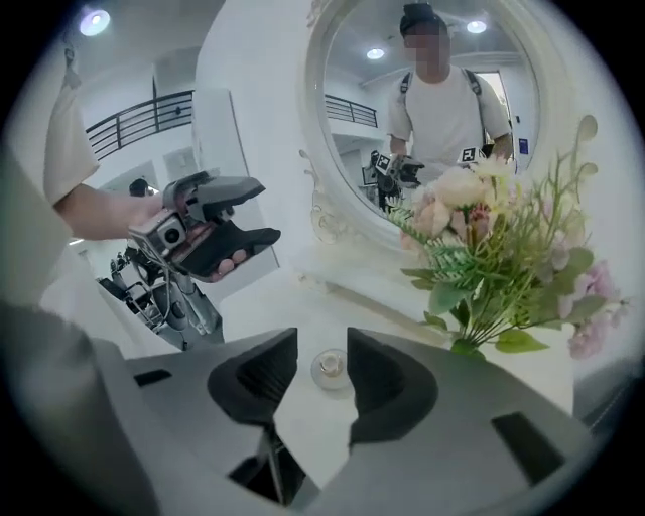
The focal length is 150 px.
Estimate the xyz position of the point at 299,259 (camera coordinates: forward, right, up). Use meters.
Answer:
(0.478, -0.074, -0.007)

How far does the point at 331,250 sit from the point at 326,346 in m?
0.285

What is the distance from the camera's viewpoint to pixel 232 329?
14.99 inches

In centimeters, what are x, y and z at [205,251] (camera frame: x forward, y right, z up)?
(15.6, -14.2, 0.7)

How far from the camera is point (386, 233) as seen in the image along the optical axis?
1.009 feet

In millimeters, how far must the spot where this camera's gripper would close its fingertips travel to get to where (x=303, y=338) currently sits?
259

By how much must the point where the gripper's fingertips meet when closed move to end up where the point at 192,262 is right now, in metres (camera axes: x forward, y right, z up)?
(0.041, -0.147, 0.047)

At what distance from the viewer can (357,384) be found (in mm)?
86

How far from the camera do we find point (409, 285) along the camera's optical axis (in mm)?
278

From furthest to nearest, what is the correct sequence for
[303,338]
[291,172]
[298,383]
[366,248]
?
1. [291,172]
2. [366,248]
3. [303,338]
4. [298,383]

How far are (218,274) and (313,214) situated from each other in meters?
0.373

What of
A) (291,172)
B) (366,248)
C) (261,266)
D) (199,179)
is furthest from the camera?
(261,266)

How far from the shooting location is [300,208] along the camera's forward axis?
58.6 centimetres

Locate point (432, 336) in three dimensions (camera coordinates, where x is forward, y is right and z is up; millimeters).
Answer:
(249, 223, -160)

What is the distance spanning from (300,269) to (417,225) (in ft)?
1.197

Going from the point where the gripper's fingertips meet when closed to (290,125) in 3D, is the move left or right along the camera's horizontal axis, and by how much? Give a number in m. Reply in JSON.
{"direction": "left", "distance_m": 0.095}

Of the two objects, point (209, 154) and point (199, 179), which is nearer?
point (199, 179)

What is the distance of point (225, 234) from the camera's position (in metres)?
0.171

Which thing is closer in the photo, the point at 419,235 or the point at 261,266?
the point at 419,235

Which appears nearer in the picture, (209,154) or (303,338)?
(303,338)

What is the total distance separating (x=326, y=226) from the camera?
452 mm

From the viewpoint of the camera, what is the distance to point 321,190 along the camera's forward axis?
1.317 feet

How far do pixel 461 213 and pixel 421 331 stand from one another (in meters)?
0.280

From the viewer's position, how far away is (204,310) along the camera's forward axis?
1188mm

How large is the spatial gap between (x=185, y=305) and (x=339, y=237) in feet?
5.055

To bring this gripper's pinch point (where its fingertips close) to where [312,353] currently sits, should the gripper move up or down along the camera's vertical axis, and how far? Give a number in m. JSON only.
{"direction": "down", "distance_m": 0.149}

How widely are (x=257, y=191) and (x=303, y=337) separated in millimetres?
318
